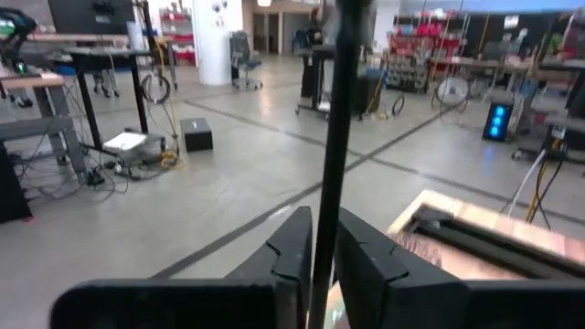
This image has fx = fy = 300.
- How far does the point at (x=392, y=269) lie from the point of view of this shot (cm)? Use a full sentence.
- The range from the camera to the point at (x=392, y=269) is 6.2cm.
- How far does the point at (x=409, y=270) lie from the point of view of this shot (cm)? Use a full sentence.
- The range from the camera to the point at (x=409, y=270) is 6.2cm.
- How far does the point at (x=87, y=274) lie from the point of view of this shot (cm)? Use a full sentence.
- The range from the camera to the point at (x=87, y=274) is 143.5cm.
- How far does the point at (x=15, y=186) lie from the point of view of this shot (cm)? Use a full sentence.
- The range from the camera to the point at (x=15, y=186) is 171.8cm.
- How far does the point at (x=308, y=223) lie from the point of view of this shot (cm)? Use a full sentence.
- The range from the camera to the point at (x=308, y=223) is 8.9cm.
